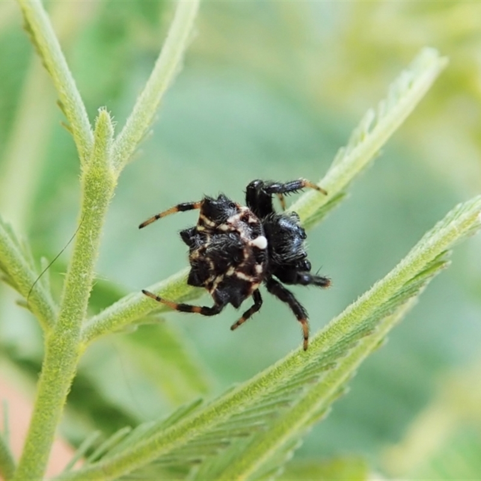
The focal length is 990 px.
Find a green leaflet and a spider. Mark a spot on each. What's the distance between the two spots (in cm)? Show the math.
Green leaflet: pixel (308, 202), depth ≈ 4.7 cm
Spider: pixel (247, 251), depth ≈ 5.6 cm
Difference in the image plane ≈ 0.4 cm
Depth difference = 5.6 - 4.7 = 0.9 cm
Total distance = √(difference in the image plane² + depth difference²) = √(0.4² + 0.9²) = 1.0 cm
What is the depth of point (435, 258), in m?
0.042
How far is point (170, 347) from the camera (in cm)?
6.0
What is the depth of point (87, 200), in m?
0.042
